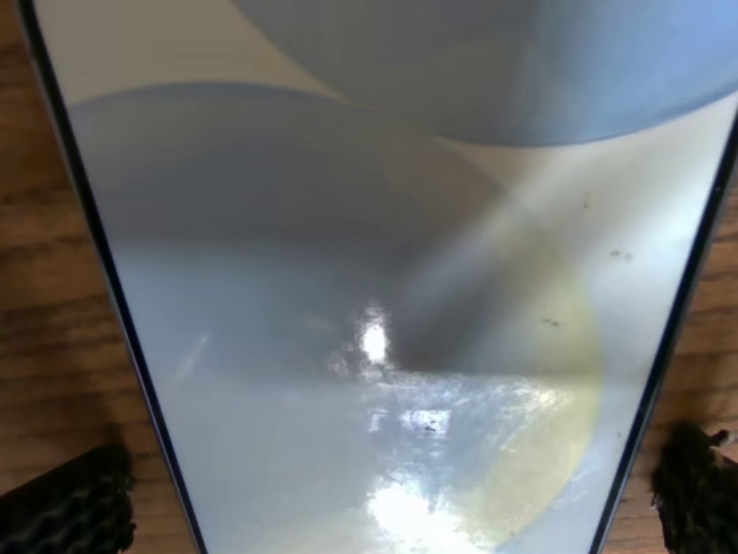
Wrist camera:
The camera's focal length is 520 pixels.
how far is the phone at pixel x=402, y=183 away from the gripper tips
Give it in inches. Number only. 2.2
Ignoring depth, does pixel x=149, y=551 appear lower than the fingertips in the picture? yes
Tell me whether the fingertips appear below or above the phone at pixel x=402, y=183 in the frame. below
